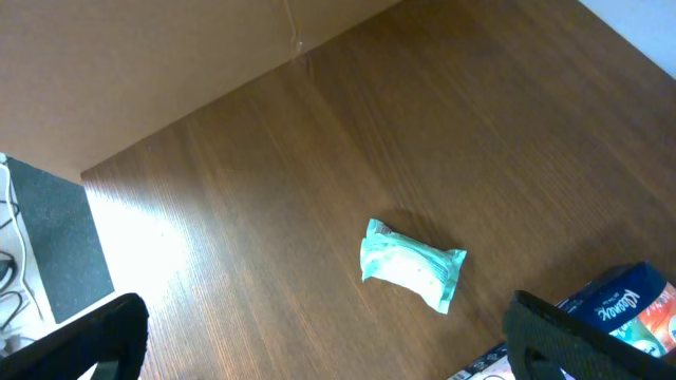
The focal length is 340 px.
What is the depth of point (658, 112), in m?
0.457
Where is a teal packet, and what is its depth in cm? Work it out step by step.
Location: (402, 262)
Edges: (360, 249), (457, 283)
Size in the image = sqrt((457 - 360)^2 + (283 - 249)^2) = 103 px
True size: about 11.6 cm
Depth = focal length * true size / size in the image = 340 * 11.6 / 103 = 38.3 cm
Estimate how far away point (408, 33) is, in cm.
54.8
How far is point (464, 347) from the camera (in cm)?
38.6
